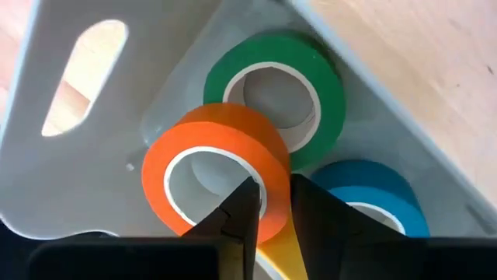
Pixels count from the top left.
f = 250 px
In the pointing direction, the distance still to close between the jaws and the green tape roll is 0.5in.
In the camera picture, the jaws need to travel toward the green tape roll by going up.
